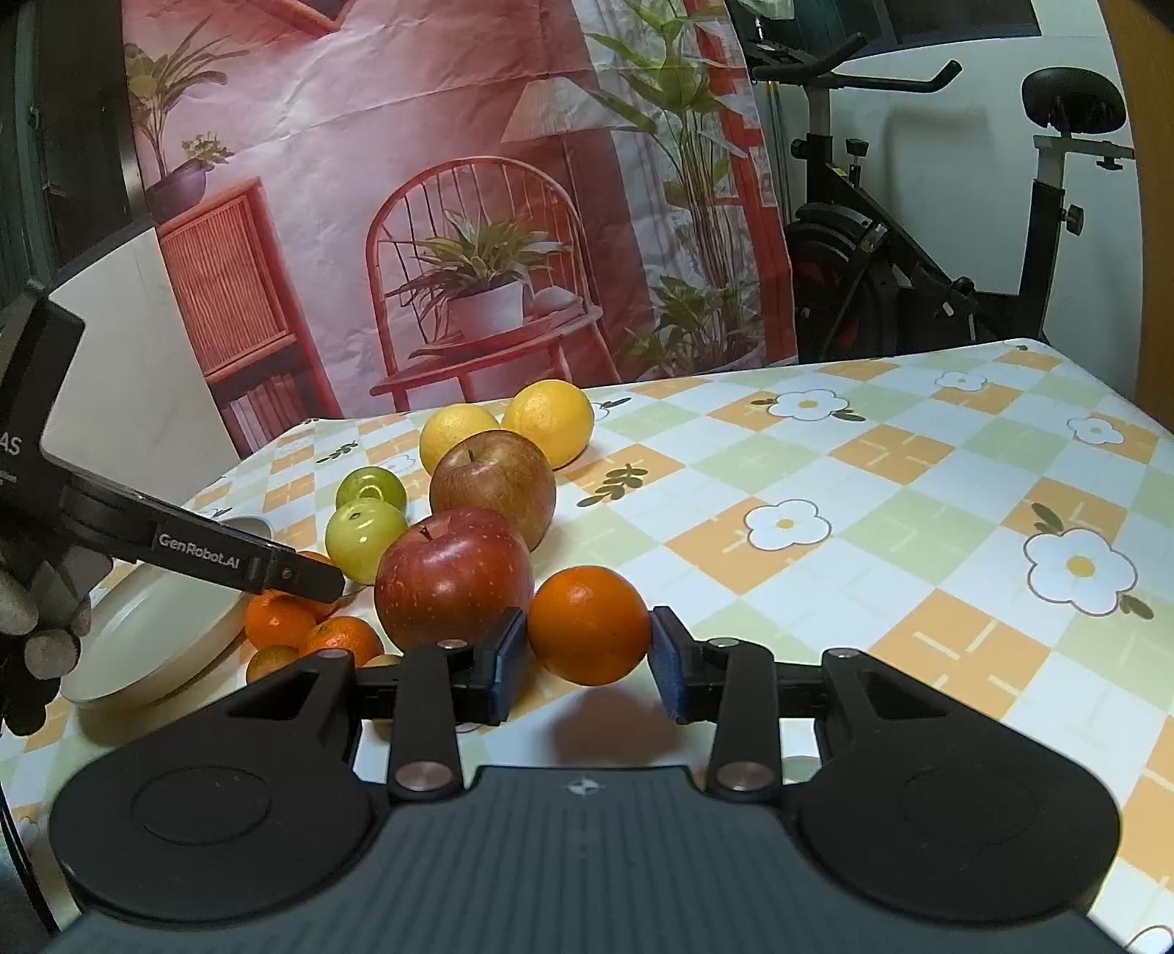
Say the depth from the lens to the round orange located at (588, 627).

Depth: 12.9 cm.

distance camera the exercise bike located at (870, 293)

It's roughly 108.8 cm from the lens.

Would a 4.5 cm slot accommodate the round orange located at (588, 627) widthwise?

yes

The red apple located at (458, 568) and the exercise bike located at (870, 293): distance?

I get 124.0 cm.

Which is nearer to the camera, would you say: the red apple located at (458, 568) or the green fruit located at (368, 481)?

It looks like the red apple is nearer.

